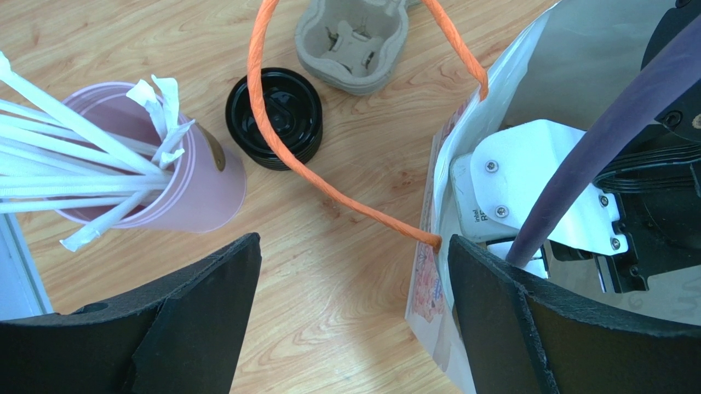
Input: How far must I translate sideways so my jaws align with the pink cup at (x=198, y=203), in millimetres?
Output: Left by 135 mm
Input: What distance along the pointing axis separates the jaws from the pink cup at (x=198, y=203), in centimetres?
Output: Approximately 11.0 cm
